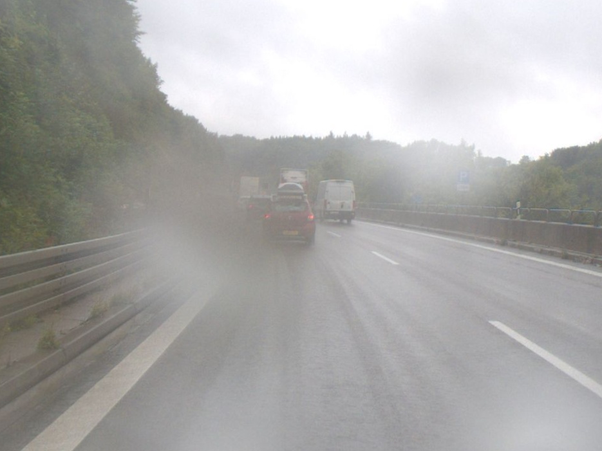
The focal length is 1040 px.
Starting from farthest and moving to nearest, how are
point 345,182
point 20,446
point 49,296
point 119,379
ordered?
point 345,182 > point 49,296 > point 119,379 > point 20,446

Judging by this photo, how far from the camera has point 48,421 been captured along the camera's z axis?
7.21 meters

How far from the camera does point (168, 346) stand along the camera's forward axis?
35.5 ft

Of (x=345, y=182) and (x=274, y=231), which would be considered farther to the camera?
(x=345, y=182)

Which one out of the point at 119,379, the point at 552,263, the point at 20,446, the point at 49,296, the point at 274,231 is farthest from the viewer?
the point at 274,231

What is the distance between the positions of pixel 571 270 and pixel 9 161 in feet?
40.3

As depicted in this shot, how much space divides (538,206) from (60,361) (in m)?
50.3

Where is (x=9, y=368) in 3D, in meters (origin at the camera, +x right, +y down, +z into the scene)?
(-2.41, 1.12, 8.75)

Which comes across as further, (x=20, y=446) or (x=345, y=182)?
(x=345, y=182)

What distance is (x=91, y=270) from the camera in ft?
50.0

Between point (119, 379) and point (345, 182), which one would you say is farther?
point (345, 182)

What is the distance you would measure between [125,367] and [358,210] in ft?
177

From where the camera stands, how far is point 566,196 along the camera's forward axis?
56643 millimetres

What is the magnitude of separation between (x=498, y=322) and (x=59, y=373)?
6095 mm

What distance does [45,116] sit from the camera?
2150 centimetres

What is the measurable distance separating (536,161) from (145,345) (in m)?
58.3

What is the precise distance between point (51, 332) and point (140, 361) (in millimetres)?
867

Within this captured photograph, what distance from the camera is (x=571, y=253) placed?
91.6ft

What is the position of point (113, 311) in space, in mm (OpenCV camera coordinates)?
(-2299, 1011, 12938)

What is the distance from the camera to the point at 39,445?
21.4 ft

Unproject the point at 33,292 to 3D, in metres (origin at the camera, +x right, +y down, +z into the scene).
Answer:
(-2.87, 0.68, 11.29)

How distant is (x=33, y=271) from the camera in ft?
36.5

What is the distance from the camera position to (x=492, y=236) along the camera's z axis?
40.1 meters
